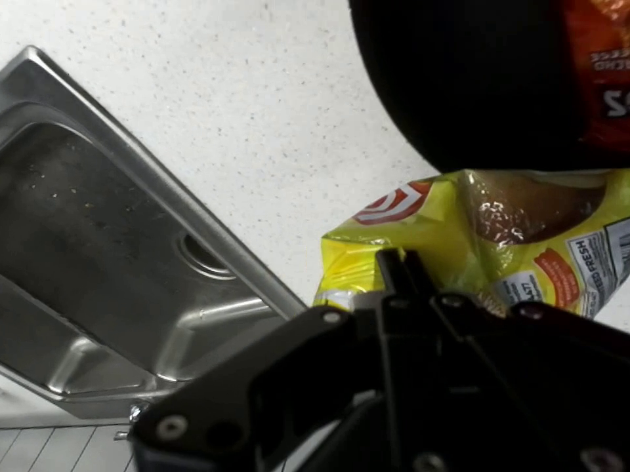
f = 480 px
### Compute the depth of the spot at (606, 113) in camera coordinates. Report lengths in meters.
Looks like 0.262 meters.

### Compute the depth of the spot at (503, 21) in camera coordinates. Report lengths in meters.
Looks like 0.248 meters.

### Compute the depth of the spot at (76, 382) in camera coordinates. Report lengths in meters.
Looks like 1.001 meters.

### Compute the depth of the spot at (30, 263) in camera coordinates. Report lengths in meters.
Looks like 0.663 meters.

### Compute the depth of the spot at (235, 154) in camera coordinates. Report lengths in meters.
Looks like 0.372 meters.

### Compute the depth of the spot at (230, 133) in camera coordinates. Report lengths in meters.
Looks like 0.359 meters.

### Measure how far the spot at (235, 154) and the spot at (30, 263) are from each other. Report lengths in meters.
Roughly 0.454 meters.

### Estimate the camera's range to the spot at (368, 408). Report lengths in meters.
I'd estimate 0.094 meters.

